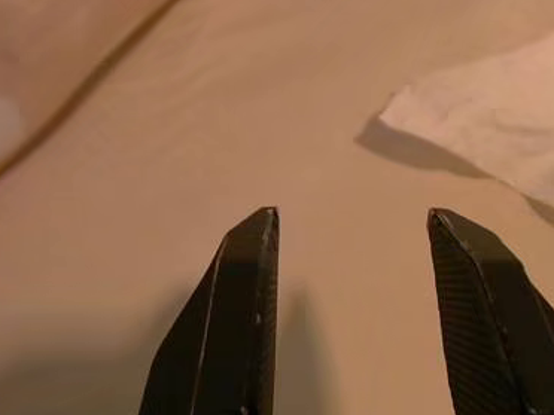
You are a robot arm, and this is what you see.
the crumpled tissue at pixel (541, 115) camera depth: 8.4 inches.
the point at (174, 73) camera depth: 9.5 inches.
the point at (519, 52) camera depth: 8.6 inches.
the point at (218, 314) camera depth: 3.2 inches.
